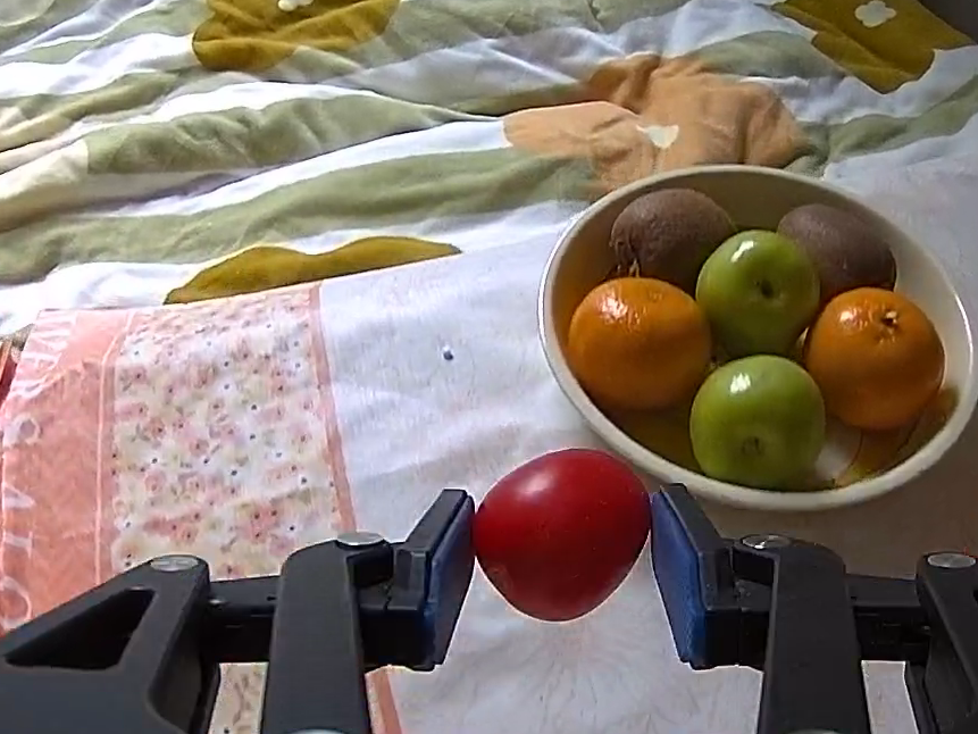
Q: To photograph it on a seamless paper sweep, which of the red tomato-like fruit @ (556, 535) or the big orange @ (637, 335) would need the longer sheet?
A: the big orange
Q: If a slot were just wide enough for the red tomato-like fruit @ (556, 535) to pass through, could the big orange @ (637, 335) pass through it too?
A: no
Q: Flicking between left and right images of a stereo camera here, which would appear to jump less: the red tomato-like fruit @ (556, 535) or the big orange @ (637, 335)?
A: the big orange
